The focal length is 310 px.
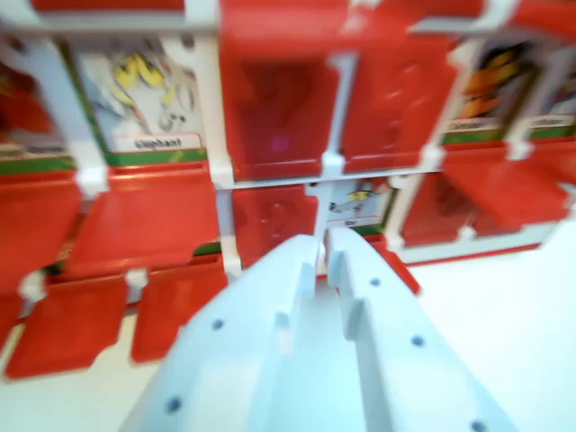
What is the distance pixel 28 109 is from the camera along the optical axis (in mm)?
70

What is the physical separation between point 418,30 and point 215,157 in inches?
2.21

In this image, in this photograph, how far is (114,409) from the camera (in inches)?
4.79

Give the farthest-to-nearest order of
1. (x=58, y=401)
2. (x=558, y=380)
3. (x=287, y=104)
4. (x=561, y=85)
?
(x=558, y=380)
(x=58, y=401)
(x=561, y=85)
(x=287, y=104)

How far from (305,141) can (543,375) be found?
0.168 m

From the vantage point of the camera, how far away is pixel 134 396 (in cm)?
12.3

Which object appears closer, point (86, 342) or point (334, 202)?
point (86, 342)

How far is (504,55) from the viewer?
0.279 ft

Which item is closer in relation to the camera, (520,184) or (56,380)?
(520,184)

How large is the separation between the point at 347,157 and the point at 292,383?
0.330 ft

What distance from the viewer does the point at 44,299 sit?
0.097 metres

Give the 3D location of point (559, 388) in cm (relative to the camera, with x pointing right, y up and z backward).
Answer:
(13.1, -8.9, -14.9)

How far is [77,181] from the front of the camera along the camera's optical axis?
3.00 inches

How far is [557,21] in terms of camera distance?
6.7 cm

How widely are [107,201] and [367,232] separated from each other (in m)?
0.091

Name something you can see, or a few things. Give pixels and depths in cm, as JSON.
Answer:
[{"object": "game board", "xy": [216, 108], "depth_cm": 7.4}, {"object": "white table", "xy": [504, 324], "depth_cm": 14.9}, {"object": "upright picture card", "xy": [357, 202], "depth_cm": 11.4}]

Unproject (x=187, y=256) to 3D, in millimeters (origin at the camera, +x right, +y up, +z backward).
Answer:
(-21, -10, -64)

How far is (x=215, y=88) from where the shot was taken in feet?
0.230
